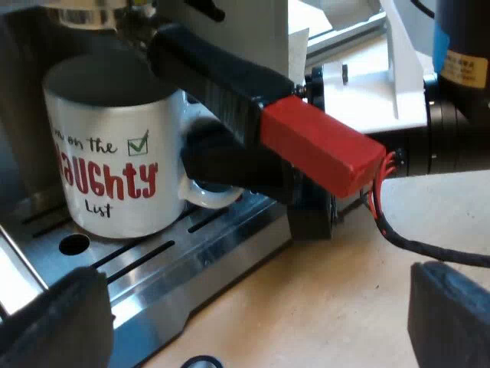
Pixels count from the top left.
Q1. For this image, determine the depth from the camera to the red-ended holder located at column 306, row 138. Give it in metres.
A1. Close to 0.169 metres.

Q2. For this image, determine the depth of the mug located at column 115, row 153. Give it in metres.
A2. Close to 0.265 metres.

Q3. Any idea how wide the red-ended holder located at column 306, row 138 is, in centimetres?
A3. The red-ended holder located at column 306, row 138: about 2.4 centimetres.

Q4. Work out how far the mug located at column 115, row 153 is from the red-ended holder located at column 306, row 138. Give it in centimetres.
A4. About 13.6 centimetres.

